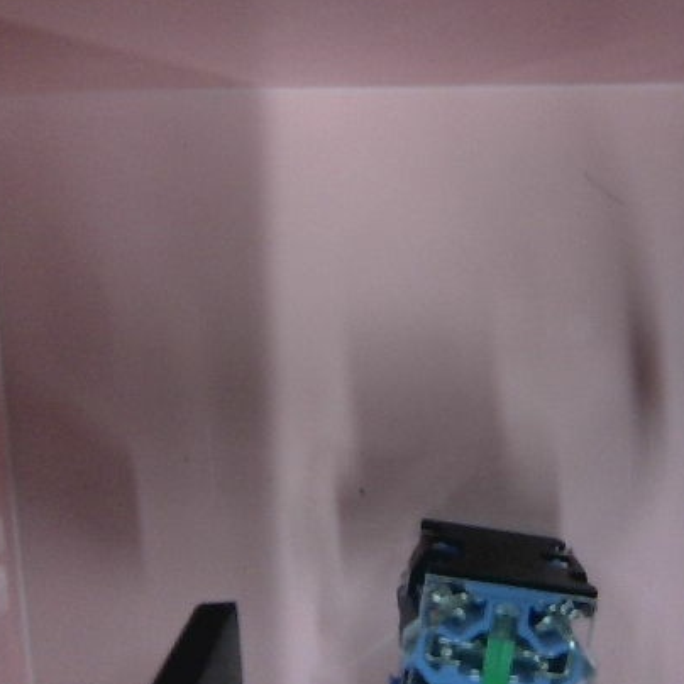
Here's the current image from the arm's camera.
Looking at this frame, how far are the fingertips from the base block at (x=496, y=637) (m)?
0.013 metres, roughly.

